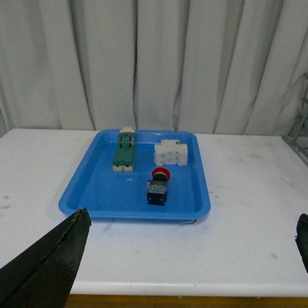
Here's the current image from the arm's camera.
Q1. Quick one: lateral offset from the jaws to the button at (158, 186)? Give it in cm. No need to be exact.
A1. 2 cm to the left

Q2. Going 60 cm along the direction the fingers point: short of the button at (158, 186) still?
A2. no

